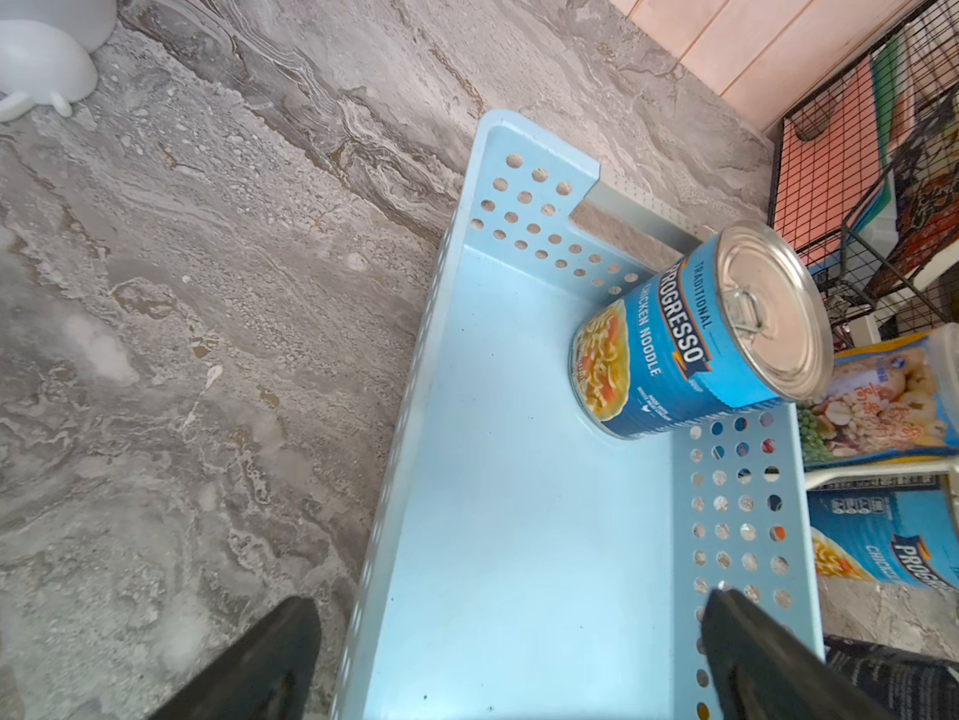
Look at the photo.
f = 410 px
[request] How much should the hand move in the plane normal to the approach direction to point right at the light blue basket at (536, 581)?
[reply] Shift 1.2 centimetres to the right and 10.3 centimetres down.
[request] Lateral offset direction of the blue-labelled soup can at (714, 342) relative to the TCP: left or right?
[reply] The answer is right.
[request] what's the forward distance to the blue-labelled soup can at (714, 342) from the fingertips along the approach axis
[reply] I'd say 10.1 centimetres.
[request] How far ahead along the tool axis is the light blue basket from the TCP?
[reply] 8.5 centimetres along the approach axis.
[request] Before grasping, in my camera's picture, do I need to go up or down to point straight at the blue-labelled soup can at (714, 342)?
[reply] Up from the camera's view.
